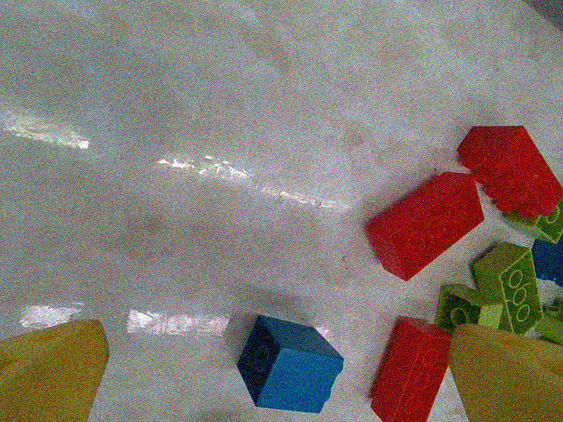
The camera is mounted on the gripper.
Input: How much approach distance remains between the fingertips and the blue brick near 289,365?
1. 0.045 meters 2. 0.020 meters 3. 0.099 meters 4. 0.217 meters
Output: 1. 0.045 meters
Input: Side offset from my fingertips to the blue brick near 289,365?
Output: Right: 0.005 meters
